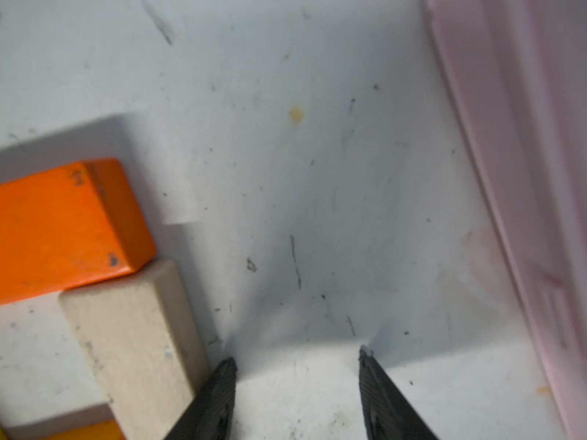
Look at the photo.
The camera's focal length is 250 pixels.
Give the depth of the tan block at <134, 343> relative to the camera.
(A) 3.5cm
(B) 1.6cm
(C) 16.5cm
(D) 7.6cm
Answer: (D) 7.6cm
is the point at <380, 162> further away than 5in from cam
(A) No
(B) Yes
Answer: (A) No
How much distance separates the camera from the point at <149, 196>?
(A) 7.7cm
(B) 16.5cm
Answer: (A) 7.7cm
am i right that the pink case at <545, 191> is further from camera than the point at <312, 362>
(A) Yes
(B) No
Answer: (B) No
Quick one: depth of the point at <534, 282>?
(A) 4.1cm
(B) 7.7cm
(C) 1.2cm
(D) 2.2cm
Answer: (B) 7.7cm
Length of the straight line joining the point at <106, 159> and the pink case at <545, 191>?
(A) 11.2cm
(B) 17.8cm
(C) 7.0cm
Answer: (A) 11.2cm
